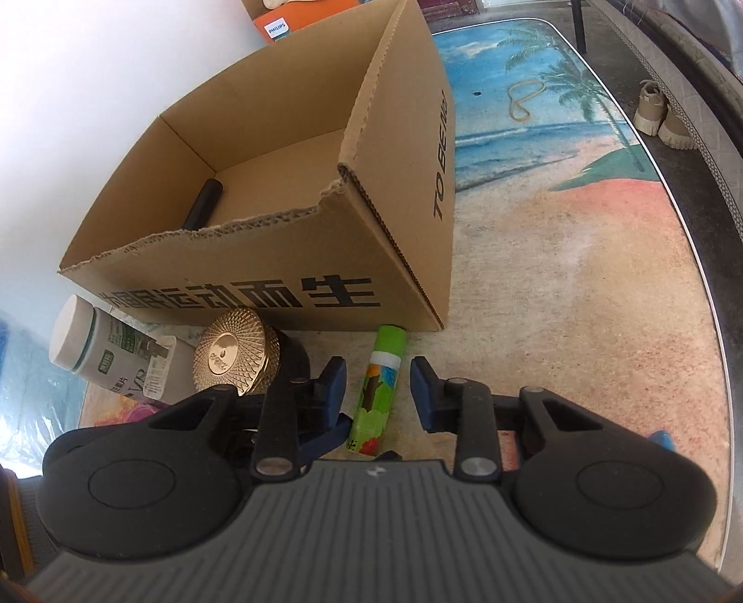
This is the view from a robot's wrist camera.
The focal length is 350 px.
From which side of the photo should a sideways-moving cover start so that the gold-lidded jar stays visible longer than the white bottle @ x=93, y=352, right or left?
a. left
b. right
Answer:
a
Because of the white bottle @ x=93, y=352, which side of the frame is the safe lane, right or left?
a. left
b. right
Answer:
b
Say the black cylinder @ x=204, y=204 is blown leftward. Does it drift toward the middle or the edge of the image?
a. the middle
b. the edge
Answer:
b
Towing the gold-lidded jar and the black cylinder @ x=204, y=204 away from the lens together, is the gold-lidded jar the trailing one?
a. no
b. yes
Answer:
b
If the items were numbered upward starting from the bottom of the picture, which of the white bottle @ x=93, y=352 or the black cylinder @ x=204, y=204 gets the smaller number?
a. the black cylinder
b. the white bottle
Answer:
b
